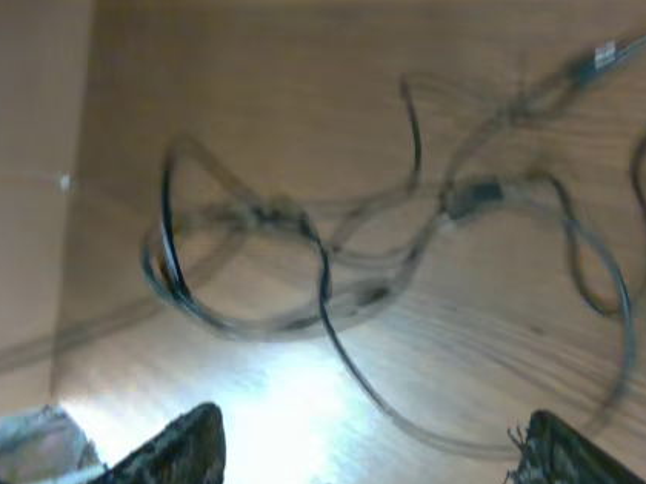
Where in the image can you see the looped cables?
[414,237]

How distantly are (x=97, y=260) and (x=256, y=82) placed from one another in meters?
0.425

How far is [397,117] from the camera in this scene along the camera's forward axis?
427 millimetres

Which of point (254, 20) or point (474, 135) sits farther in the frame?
point (254, 20)

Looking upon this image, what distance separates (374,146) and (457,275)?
0.139 metres

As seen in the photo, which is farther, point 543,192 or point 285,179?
point 285,179

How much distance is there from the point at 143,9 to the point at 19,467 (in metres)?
2.438

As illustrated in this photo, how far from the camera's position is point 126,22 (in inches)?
29.74

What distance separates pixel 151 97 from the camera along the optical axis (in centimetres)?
70.4

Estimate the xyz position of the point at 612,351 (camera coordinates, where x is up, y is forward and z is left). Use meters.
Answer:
(-0.072, 0.306, -0.190)

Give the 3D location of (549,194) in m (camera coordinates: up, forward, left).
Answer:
(0.034, 0.336, -0.160)

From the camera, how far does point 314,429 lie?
1.607 feet

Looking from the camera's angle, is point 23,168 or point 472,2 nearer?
point 472,2

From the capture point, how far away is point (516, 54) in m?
0.354

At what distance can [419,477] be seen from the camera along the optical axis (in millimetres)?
408

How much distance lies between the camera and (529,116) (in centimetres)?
34.7

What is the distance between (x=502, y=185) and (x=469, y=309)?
0.324ft

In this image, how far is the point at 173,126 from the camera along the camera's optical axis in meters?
0.667
